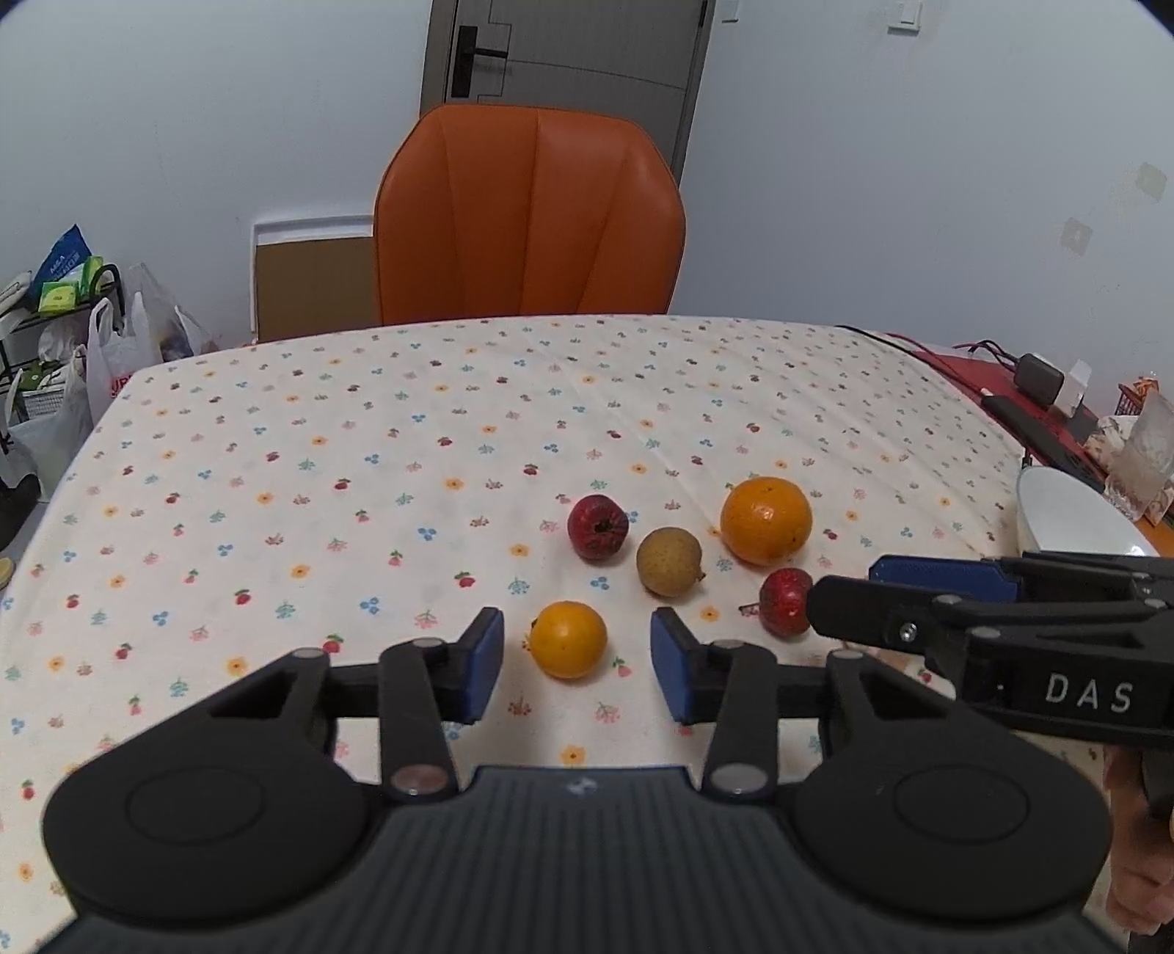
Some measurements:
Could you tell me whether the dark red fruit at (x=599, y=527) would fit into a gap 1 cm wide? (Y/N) N.
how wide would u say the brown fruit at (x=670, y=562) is 2.5 cm.
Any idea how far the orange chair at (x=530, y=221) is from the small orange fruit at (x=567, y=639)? 81.6 cm.
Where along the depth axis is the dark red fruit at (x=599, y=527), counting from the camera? 21.5 cm.
